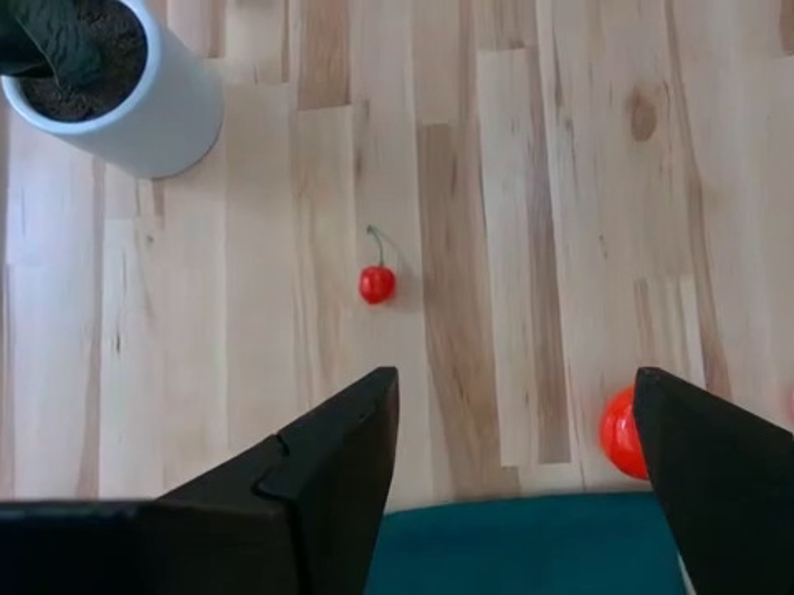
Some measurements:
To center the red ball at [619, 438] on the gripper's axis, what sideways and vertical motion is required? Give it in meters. 0.071 meters to the right, then 0.124 meters down
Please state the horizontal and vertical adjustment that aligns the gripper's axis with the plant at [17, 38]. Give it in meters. 0.228 meters to the left, then 0.087 meters up
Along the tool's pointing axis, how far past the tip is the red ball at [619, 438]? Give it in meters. roughly 0.168 meters
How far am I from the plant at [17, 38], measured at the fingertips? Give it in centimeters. roughly 30.3 centimeters
